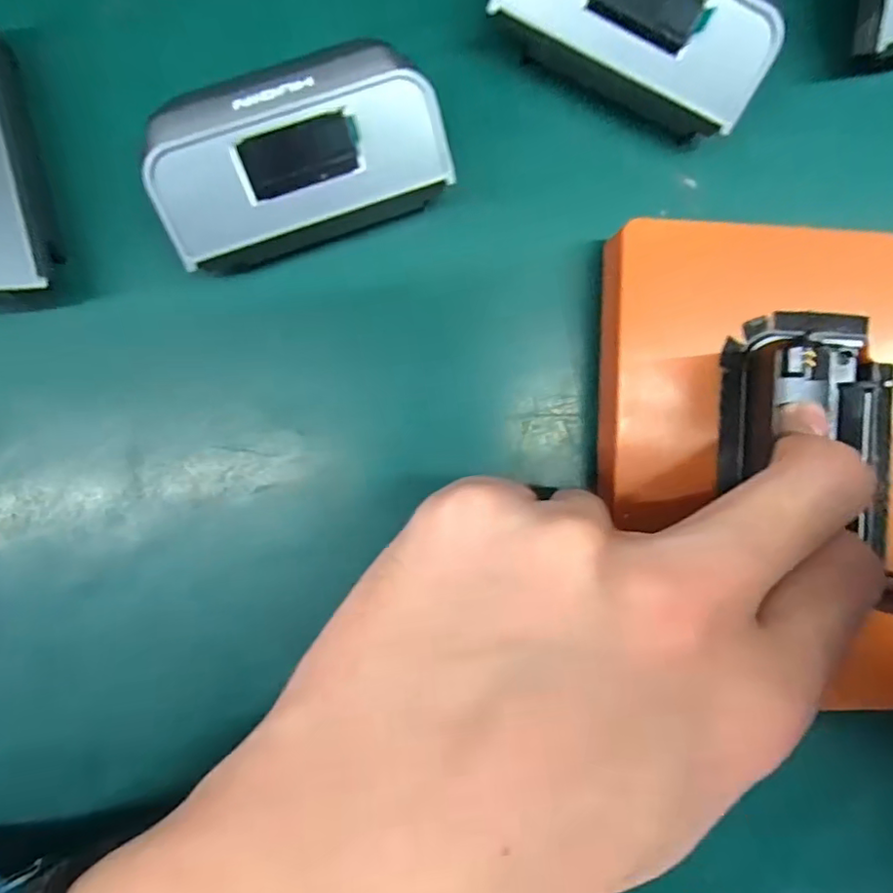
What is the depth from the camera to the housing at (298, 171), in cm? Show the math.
Edge pixels: (153, 205), (439, 102)
Real size across the line of sight ≈ 8.1 cm
Apparent size = √((439 − 153)² + (205 − 102)²) = 304 px
Focal length ≈ 570 px
Depth = focal length × real size / apparent size = 570 × 8.1 / 304 = 15.2 cm
